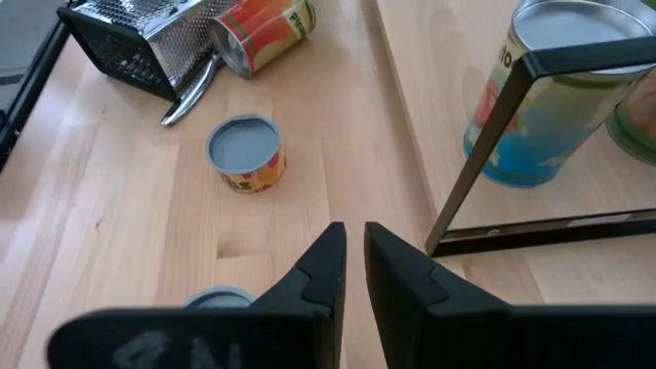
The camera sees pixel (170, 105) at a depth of 14.4 inches.
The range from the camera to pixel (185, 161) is 12.7 inches.
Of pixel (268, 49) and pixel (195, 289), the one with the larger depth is pixel (268, 49).
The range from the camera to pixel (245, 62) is 14.2 inches.
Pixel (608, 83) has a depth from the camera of 5.7 inches.
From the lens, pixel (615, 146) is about 9.3 inches away.
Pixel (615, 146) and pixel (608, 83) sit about 4.9 inches from each other.
